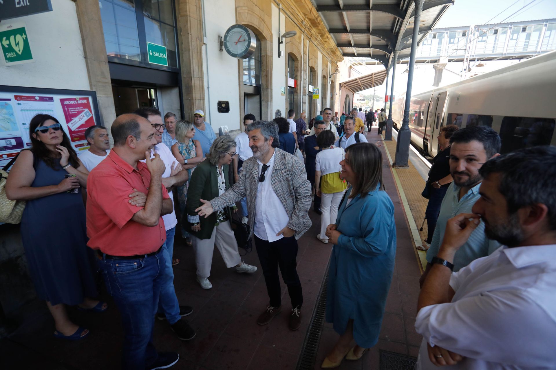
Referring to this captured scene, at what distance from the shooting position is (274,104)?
10.6 meters

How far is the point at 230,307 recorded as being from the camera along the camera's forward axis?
119 inches

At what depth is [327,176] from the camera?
420cm

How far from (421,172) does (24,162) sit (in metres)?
9.89

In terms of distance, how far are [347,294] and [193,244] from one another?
1.92 metres

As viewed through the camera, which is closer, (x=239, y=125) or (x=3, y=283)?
(x=3, y=283)

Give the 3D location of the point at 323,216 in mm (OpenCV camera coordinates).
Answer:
(760, 515, 4406)

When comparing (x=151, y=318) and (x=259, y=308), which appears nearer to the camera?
(x=151, y=318)

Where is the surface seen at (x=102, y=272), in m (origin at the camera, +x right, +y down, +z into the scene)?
(-1.84, 0.91, 2.79)

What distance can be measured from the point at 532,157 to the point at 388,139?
736 inches

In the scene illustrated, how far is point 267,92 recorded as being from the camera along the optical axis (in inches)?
386

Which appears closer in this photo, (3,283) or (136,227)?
(136,227)

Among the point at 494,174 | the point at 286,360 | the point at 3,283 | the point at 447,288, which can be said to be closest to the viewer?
the point at 494,174

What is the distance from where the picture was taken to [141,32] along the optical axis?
5129 millimetres

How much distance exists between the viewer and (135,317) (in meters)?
1.91

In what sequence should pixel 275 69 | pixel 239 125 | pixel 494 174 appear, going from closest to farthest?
pixel 494 174, pixel 239 125, pixel 275 69

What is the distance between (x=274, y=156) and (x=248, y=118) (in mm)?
3866

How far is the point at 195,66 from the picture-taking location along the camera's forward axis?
5.99m

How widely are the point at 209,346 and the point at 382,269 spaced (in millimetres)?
1783

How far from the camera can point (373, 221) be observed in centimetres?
185

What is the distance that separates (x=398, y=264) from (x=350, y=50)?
82.7 feet

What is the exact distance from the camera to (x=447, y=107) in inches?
363

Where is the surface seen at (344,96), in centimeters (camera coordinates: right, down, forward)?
(855, -1143, 3441)
